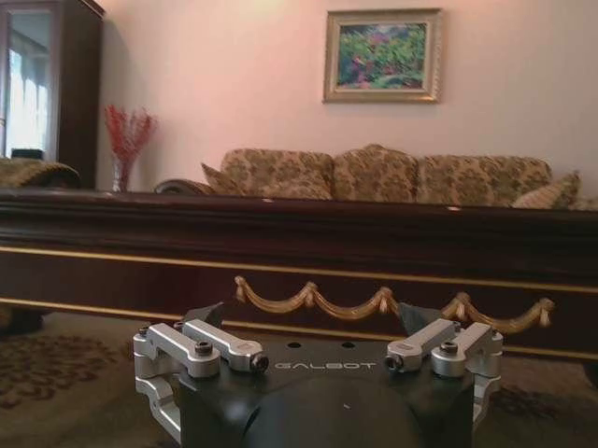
<question>Estimate the distance that separates point (x=481, y=78) and point (x=369, y=231). I need it in feet. Digits only.</question>
<answer>8.0</answer>
<question>Estimate the distance that separates point (x=442, y=285) and point (x=156, y=80). I need it in feet. Digits only.</question>
<answer>9.4</answer>
<question>Estimate the distance that separates point (x=517, y=342) and point (x=152, y=57). I need it in feet. Digits only.</question>
<answer>10.1</answer>
<question>What's nearer the camera in this picture, point (x=166, y=105) or point (x=369, y=231)?</question>
<answer>point (x=369, y=231)</answer>
